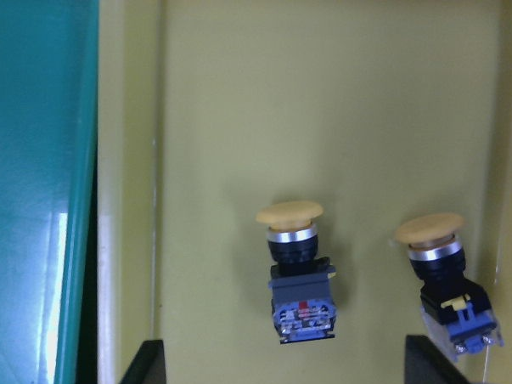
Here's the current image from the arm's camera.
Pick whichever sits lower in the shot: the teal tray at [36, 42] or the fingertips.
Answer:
The fingertips are lower in the shot.
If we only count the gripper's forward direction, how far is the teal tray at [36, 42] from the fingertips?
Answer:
It's 10.1 cm.
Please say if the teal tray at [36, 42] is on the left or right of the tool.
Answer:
It's left for the teal tray at [36, 42].
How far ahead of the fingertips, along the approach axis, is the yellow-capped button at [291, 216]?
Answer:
Roughly 6.4 cm.
